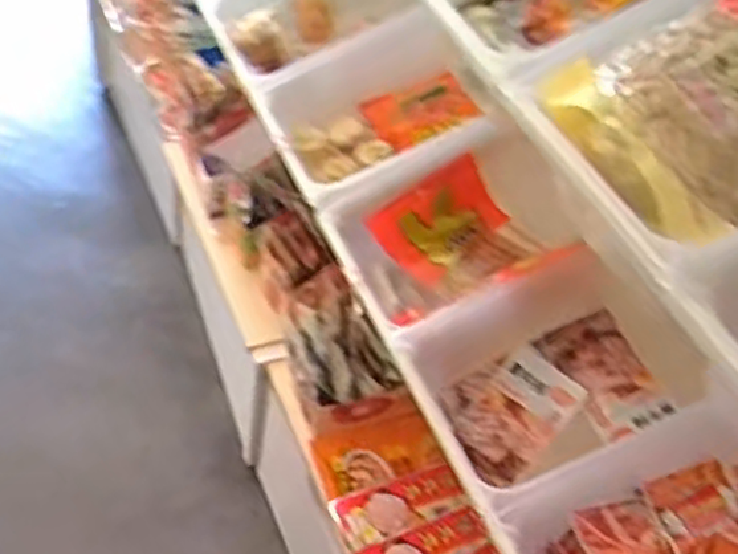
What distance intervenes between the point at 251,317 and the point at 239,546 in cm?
38.0

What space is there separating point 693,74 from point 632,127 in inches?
2.07

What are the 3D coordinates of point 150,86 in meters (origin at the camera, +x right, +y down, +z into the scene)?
(-0.375, -0.324, 1.448)

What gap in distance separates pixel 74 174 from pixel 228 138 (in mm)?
587

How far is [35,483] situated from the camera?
4.373 feet

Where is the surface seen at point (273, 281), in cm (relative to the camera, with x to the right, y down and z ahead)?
(-12.8, 0.7, 112.6)

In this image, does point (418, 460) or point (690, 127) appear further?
point (418, 460)

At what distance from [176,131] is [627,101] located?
36.29 inches

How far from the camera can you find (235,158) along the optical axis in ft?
4.127

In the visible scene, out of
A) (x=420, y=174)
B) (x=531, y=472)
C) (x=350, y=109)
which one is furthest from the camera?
(x=350, y=109)

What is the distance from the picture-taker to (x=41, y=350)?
145.6 cm

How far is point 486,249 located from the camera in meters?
0.998

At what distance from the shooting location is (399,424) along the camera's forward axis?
101.8 cm

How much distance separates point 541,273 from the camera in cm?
88.6

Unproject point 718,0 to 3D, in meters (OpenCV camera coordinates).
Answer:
(0.229, -0.182, 0.618)

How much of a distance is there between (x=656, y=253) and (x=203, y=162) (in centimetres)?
85.4

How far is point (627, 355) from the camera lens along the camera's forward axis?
34.61 inches

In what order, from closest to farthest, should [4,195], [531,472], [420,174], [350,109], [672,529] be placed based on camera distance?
[672,529] < [531,472] < [420,174] < [350,109] < [4,195]

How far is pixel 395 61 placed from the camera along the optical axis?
110.0 cm

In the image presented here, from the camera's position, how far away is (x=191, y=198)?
1320 mm

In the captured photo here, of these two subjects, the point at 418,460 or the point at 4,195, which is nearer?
the point at 418,460

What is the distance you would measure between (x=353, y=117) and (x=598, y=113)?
0.577 meters

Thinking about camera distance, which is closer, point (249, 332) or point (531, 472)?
point (531, 472)
